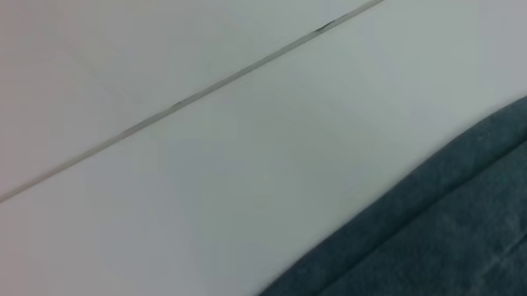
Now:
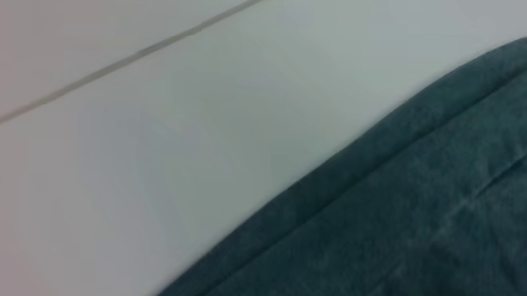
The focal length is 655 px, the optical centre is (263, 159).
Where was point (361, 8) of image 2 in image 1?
[389, 53]
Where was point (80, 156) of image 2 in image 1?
[113, 213]
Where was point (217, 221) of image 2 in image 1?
[247, 280]
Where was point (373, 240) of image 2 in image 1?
out of view
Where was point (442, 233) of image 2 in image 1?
[473, 292]
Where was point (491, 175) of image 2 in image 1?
[523, 231]
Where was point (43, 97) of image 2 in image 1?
[78, 152]
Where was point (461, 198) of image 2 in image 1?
[493, 255]
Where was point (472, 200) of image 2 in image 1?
[504, 257]
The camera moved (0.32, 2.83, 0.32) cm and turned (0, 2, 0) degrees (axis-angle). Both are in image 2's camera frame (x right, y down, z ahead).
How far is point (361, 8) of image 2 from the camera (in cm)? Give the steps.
Match in image 1: (389, 53)
Lens distortion: small
Without the rotation = (389, 53) rotated by (0, -2, 0) degrees = (365, 54)
Parallax in y = 54 − 8 = 46 px
Pixels from centre = 54 − 159 = -105 px
Depth = (focal length × move down − pixels from centre × move ahead) ÷ parallax = (655 × 2.83 − (-105) × 0.32) ÷ 46 = (1853.65 − (-33.6)) ÷ 46 = 1887.25 ÷ 46 = 41.0 cm
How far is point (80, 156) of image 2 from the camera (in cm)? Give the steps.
Match in image 1: (113, 213)
Lens distortion: small
Without the rotation = (113, 213) rotated by (0, -2, 0) degrees = (89, 213)
Parallax in y = 213 − 156 = 57 px
Pixels from centre = 213 − 159 = 54 px
Depth = (focal length × move down − pixels from centre × move ahead) ÷ parallax = (655 × 2.83 − 54 × 0.32) ÷ 57 = (1853.65 − 17.28) ÷ 57 = 1836.37 ÷ 57 = 32.2 cm
